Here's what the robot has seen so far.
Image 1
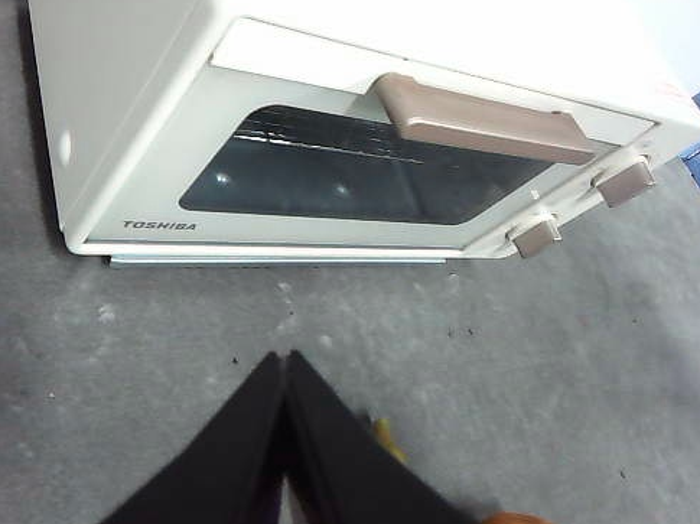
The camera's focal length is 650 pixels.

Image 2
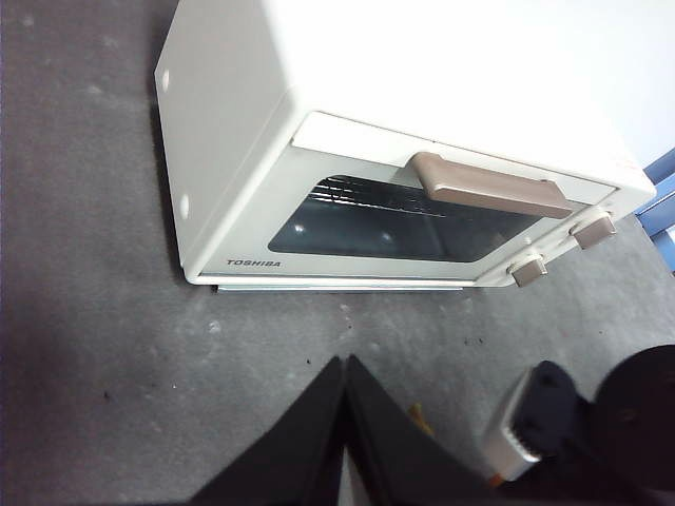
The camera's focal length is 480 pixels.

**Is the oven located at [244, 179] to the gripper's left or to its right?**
Left

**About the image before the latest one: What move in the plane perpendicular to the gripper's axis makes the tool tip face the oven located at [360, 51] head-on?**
Right 2.7 centimeters; up 4.1 centimeters

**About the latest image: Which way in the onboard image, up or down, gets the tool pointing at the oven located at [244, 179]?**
Up

